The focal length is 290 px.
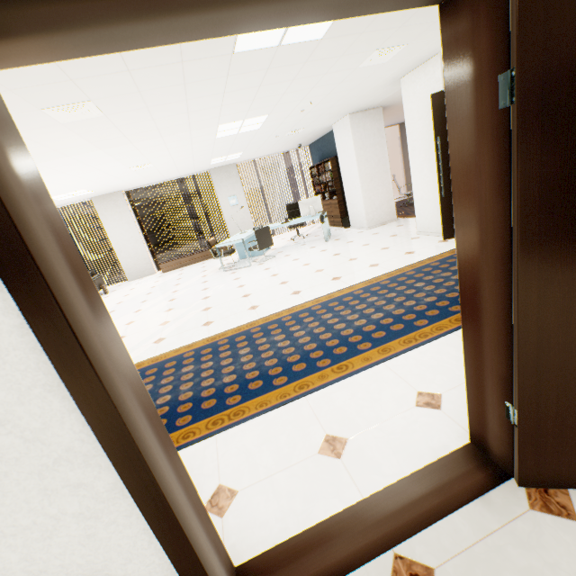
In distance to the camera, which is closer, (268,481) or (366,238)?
(268,481)

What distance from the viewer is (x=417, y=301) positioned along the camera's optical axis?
3408 millimetres

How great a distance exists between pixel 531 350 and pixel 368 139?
7827 mm

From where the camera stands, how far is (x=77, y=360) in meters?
0.74

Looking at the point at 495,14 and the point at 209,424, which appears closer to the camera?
the point at 495,14

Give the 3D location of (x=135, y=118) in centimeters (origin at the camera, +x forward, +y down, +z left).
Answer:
(388, -228, 205)

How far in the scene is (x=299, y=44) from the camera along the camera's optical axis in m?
3.08

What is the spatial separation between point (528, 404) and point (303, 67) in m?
4.23

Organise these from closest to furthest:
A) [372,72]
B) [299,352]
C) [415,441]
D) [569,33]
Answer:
[569,33], [415,441], [299,352], [372,72]

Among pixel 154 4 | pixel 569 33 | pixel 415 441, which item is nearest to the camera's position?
pixel 154 4

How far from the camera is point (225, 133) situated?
596cm

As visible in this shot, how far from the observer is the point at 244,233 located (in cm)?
857

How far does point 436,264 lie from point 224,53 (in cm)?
381

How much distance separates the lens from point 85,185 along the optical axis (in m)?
7.36

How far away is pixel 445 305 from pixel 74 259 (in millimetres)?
3319

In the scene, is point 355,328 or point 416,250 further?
point 416,250

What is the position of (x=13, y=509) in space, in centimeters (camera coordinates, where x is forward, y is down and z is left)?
(80, 62, 77)

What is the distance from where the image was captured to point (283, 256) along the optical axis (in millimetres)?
7809

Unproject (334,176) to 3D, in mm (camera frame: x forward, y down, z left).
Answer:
(9172, -3540, -1476)

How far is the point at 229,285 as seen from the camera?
20.8 ft

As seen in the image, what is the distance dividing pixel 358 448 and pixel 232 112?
5031 mm

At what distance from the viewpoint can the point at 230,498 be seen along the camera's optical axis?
172cm

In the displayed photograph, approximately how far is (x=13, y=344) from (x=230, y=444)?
5.72 feet
